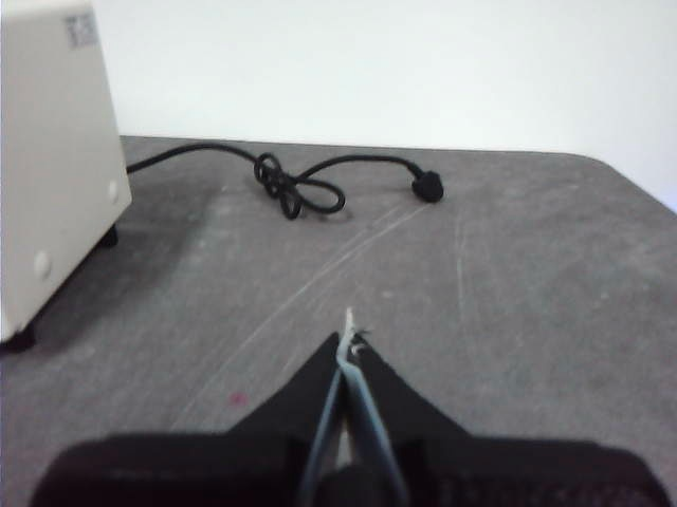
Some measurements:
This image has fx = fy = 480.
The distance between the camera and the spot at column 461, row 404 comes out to 29.3 cm.
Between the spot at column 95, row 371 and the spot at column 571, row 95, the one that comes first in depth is the spot at column 95, row 371.
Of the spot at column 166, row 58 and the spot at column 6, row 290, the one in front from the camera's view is the spot at column 6, row 290.
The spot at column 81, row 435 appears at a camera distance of 26.2 cm.
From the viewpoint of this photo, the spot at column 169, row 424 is 27.1 cm away.
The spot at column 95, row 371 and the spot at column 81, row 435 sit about 5.0 cm from each other.
